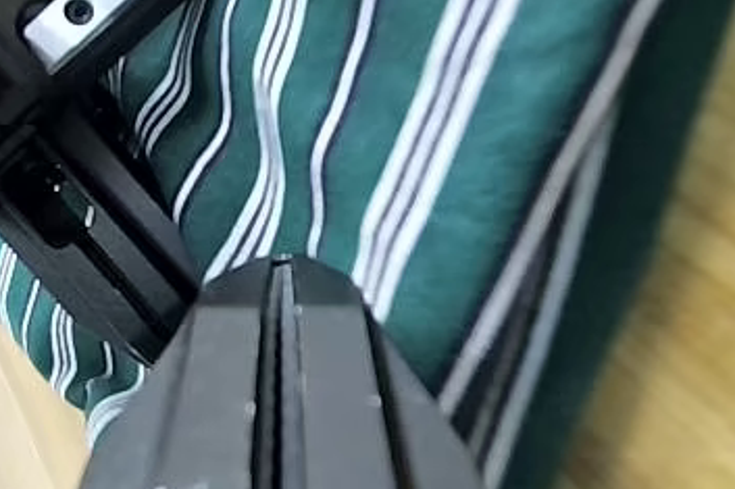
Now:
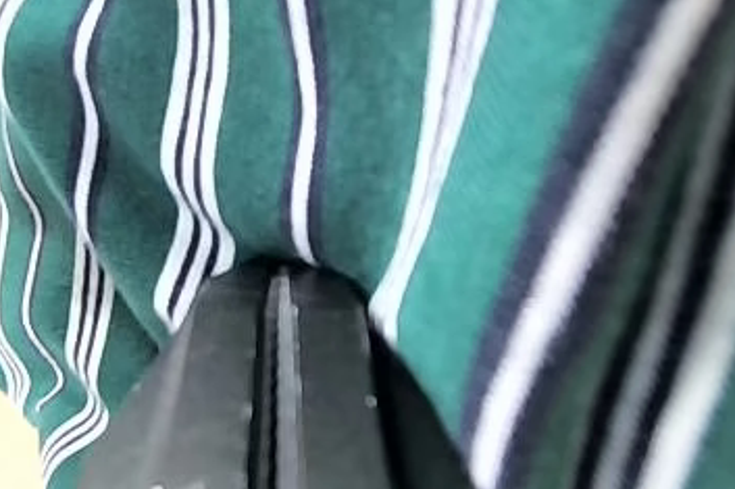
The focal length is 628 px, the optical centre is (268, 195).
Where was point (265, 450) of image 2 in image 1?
on the gripper
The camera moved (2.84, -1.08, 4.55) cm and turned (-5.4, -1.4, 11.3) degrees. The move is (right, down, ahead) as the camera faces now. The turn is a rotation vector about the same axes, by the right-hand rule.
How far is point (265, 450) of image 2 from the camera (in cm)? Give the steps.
In image 1: it moves with the camera, so can't triangulate
Estimated depth ≈ 6.0 cm
